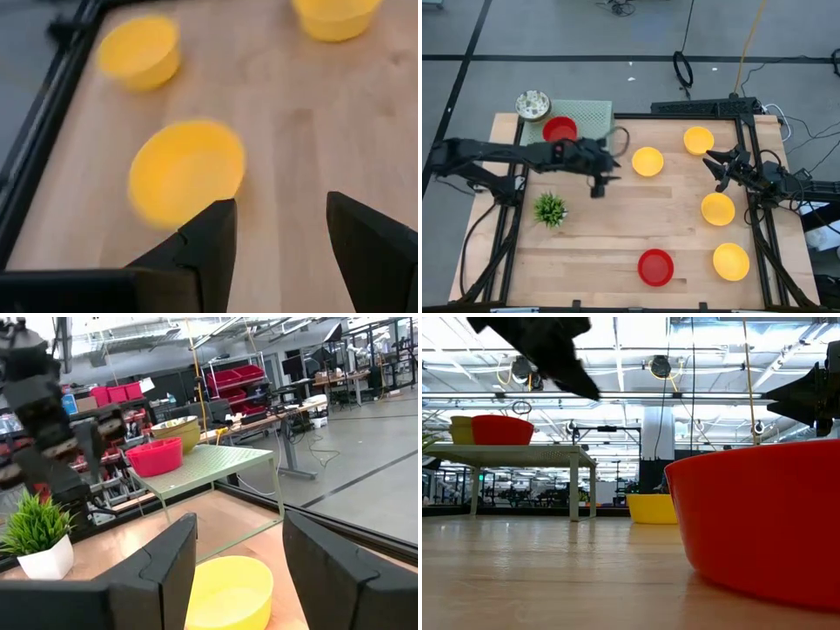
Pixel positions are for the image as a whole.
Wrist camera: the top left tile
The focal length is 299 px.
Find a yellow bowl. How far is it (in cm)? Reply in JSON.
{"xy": [185, 170], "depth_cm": 33.2}
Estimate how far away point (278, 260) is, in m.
0.278
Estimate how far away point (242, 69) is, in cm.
41.6
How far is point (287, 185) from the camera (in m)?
0.315
